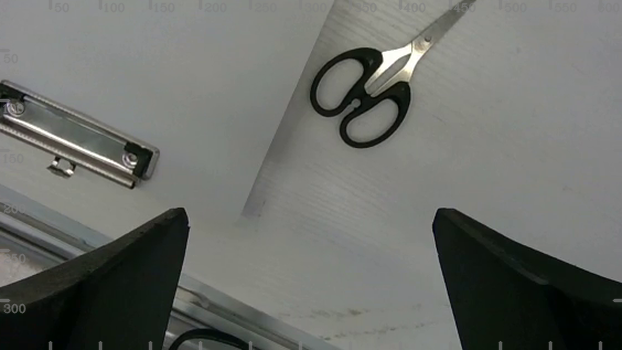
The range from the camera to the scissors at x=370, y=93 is 26.1 centimeters.
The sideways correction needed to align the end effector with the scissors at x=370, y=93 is 3.6 centimeters to the right.
